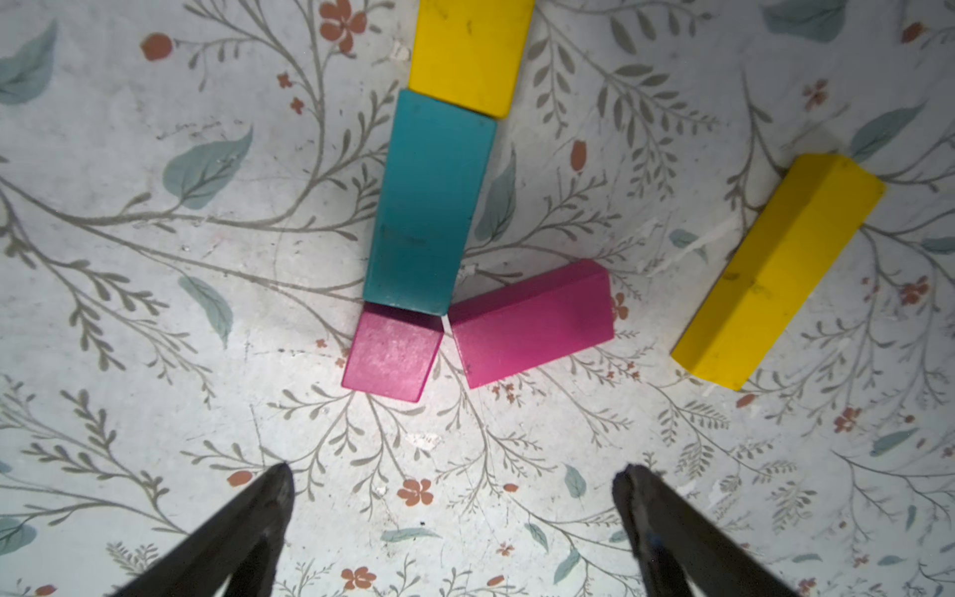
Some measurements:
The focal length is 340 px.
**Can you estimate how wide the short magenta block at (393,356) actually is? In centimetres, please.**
2.9 centimetres

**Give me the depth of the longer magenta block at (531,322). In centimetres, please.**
12.3 centimetres

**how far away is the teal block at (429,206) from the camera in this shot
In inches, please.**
4.0 inches

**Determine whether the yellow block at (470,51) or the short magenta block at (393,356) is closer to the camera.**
the yellow block

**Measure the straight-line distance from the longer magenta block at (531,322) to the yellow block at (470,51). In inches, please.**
3.2 inches

